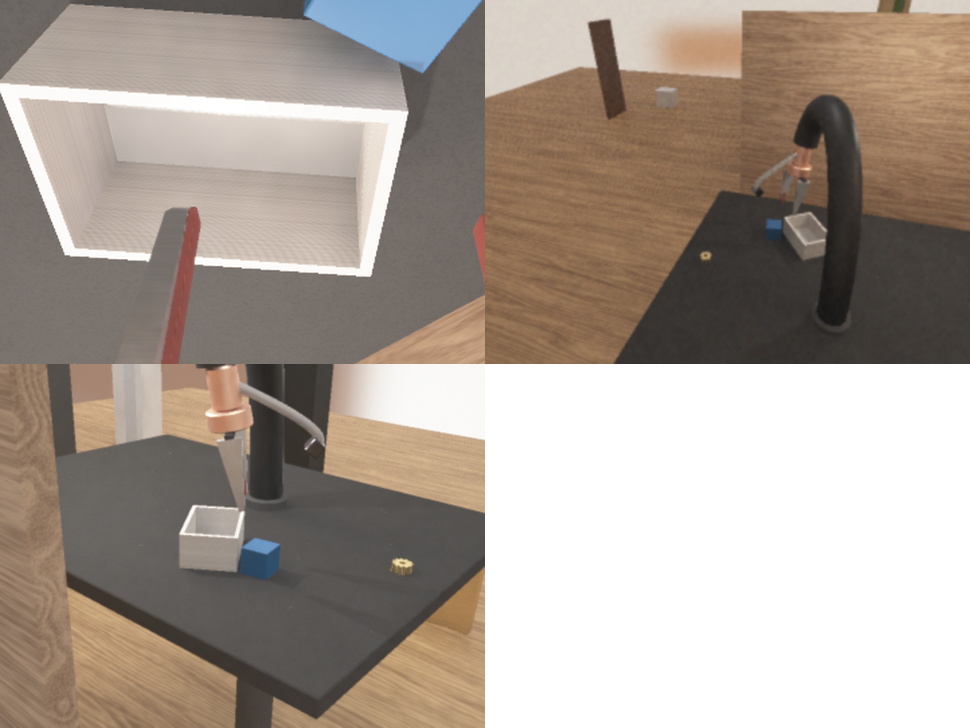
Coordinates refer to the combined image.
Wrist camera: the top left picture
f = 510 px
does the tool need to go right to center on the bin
Nope.
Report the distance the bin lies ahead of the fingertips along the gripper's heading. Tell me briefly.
89 millimetres from the fingertips.
